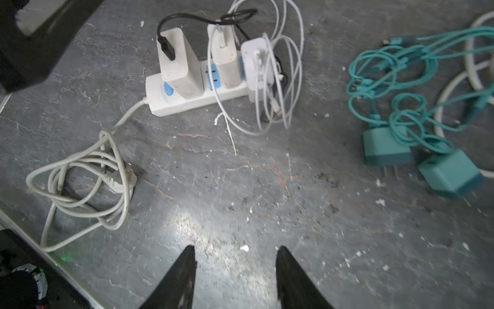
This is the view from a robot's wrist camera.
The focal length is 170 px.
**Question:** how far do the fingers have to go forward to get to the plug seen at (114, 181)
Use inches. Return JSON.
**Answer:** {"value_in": 5.4}

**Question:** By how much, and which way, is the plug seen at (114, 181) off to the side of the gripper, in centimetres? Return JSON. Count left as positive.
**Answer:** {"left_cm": 16.6}

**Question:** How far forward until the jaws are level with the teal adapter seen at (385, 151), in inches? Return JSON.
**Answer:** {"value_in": 5.2}

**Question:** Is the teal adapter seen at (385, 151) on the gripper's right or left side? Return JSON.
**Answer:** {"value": "right"}

